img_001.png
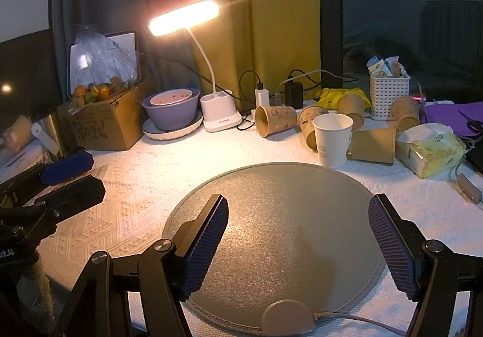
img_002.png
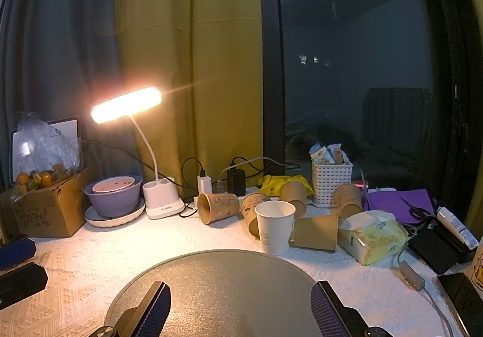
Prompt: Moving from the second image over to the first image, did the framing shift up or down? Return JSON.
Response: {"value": "down"}

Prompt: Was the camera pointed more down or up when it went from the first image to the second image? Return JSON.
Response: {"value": "up"}

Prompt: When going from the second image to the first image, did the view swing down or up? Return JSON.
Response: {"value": "down"}

